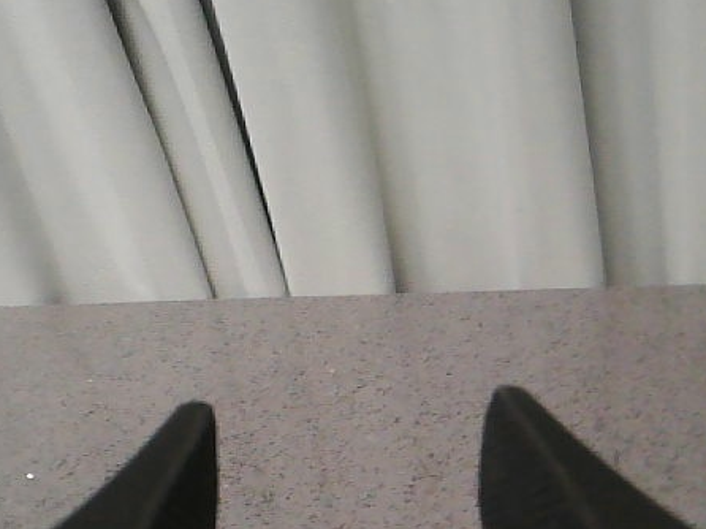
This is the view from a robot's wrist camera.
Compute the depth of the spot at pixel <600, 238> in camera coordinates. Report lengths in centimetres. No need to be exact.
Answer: 60 cm
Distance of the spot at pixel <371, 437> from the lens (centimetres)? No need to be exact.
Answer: 49 cm
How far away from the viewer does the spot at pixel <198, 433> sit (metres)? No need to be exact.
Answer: 0.10 m
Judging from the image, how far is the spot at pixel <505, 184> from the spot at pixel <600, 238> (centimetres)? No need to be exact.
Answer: 9 cm
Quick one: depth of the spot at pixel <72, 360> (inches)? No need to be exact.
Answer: 26 in
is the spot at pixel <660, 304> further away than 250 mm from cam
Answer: yes
